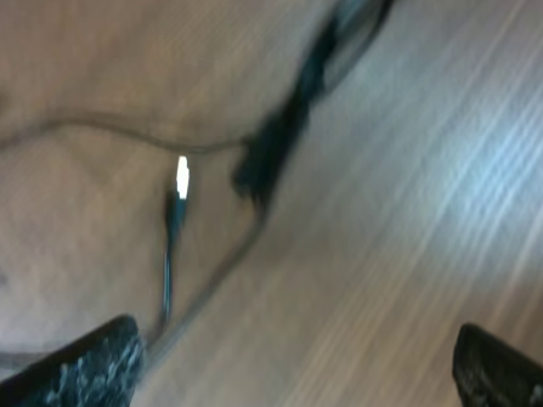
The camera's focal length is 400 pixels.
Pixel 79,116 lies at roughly 20.0 cm from the camera.
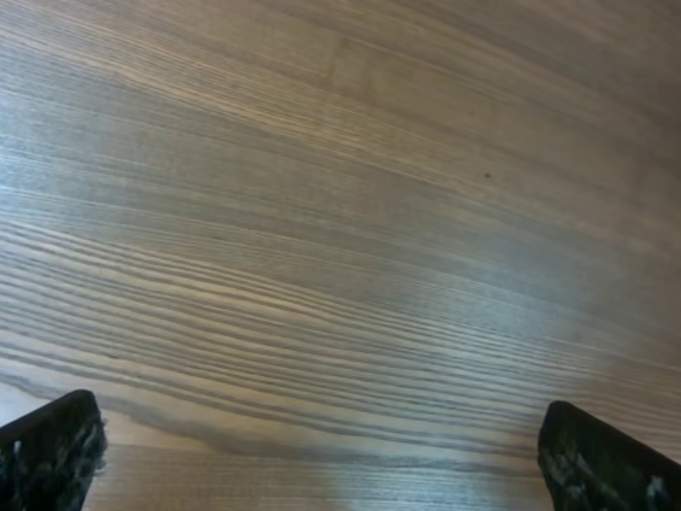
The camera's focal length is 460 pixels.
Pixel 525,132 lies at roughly 47.3 cm from the camera.
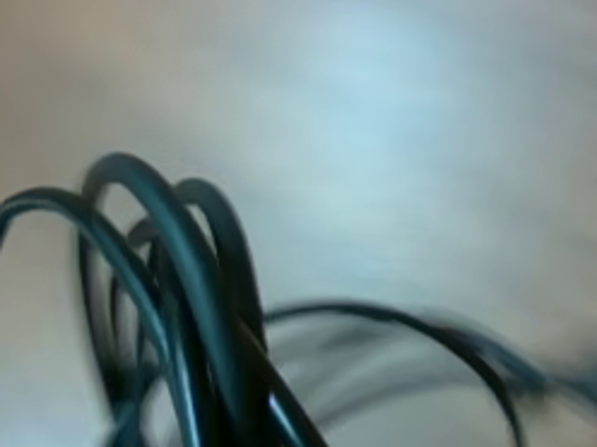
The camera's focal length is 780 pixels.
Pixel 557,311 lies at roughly 30.1 cm from the camera.
